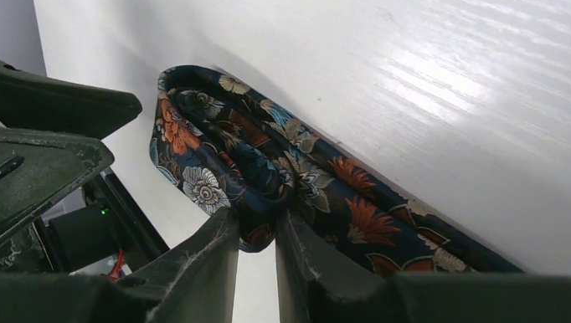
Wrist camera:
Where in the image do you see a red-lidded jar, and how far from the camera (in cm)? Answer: Not in frame
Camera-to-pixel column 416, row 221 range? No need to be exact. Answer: 12 centimetres
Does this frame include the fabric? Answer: Yep
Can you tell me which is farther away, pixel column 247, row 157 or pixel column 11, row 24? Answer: Pixel column 11, row 24
